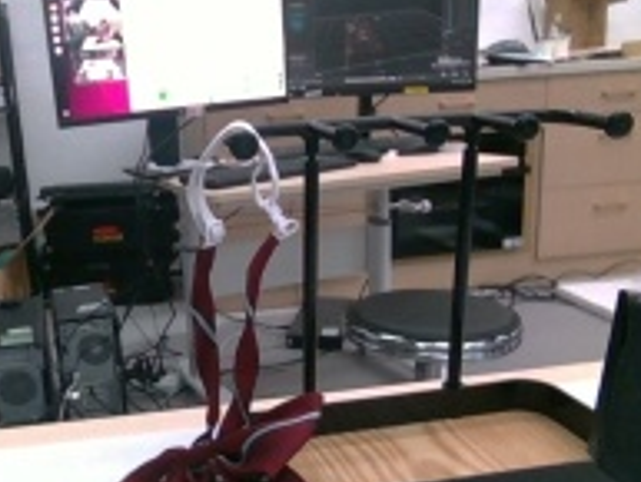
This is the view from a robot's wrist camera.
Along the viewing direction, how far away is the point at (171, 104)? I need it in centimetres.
173.8 centimetres, roughly.
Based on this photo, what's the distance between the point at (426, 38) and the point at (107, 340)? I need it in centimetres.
About 115.2 centimetres, straight-line.
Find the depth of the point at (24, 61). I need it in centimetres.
I'd estimate 285.4 centimetres.
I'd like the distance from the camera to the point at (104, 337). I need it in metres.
Maybe 1.670 metres.
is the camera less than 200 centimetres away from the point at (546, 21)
no
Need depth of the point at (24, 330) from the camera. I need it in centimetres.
The point at (24, 330) sits about 150.1 centimetres away.
